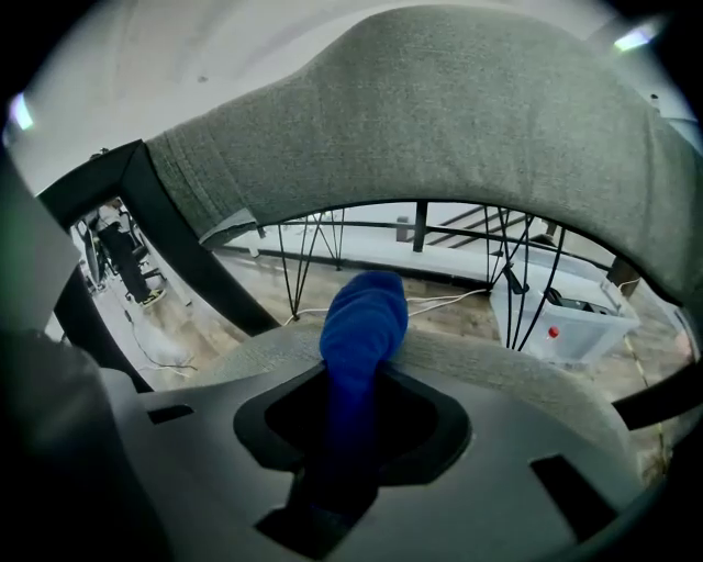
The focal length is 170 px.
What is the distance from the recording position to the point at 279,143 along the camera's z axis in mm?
111

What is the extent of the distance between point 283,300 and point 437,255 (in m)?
0.890

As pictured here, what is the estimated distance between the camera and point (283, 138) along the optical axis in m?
0.110

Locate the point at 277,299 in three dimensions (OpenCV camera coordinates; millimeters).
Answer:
(-422, 107, 875)

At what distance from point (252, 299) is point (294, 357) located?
9.5 cm

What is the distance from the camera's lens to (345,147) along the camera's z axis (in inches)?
4.97

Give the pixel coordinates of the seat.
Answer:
(505,374)

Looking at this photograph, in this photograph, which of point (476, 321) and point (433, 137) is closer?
point (433, 137)

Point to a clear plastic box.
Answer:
(560,313)

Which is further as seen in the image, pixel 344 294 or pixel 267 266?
pixel 267 266

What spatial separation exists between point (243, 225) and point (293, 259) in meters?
1.152

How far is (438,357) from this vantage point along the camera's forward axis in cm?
11.0

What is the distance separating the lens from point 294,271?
3.556ft

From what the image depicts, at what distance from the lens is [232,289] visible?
0.149 metres

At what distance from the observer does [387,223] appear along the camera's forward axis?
0.946 meters

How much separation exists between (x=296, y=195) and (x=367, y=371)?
151 mm

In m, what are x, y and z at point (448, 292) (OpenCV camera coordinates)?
(0.471, 0.062, 0.755)

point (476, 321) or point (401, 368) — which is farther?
point (476, 321)

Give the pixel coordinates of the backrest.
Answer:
(439,122)

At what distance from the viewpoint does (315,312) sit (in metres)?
0.768

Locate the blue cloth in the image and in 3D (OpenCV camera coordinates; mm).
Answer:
(365, 313), at (8, 22, 110)
